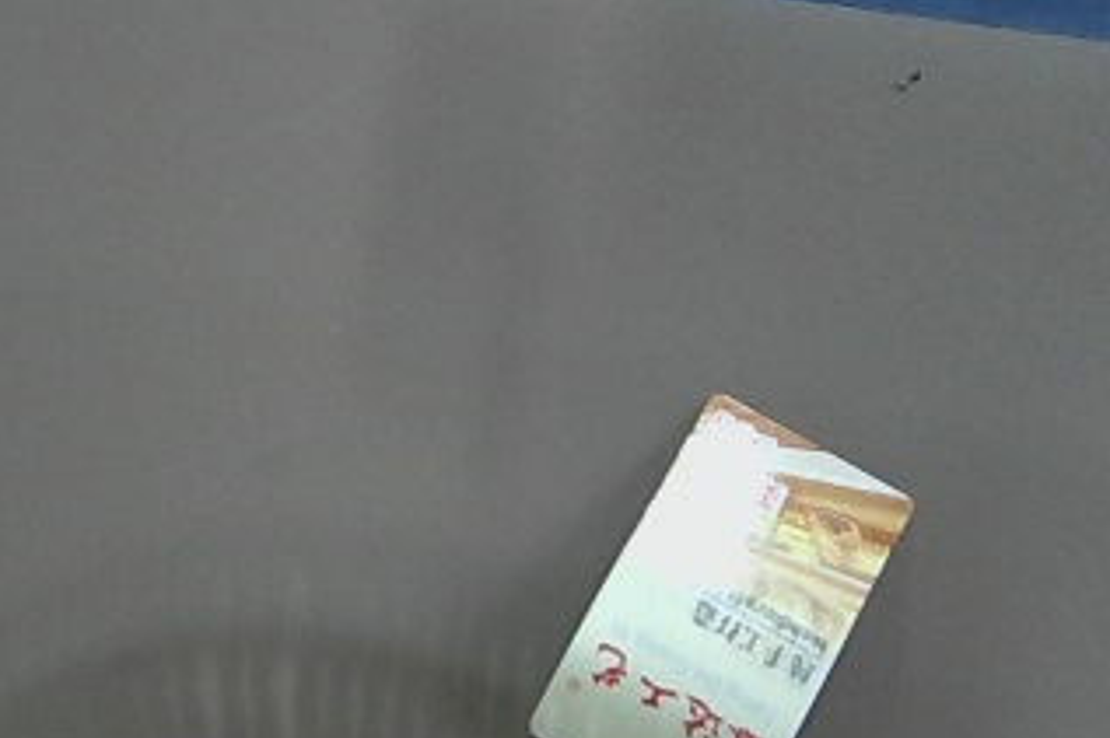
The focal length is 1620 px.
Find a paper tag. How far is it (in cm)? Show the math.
Location: (712, 634)
Opposite edges: (618, 563), (823, 677)
Size in the image = √((823 - 618)² + (677 - 563)²) = 235 px
Physical size ≈ 4.2 cm
Distance from the camera = focal length × physical size / size in the image = 1620 × 4.2 / 235 = 29.0 cm
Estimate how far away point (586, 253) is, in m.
0.312
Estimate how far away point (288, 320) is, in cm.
32.0
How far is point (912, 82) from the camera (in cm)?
30.6
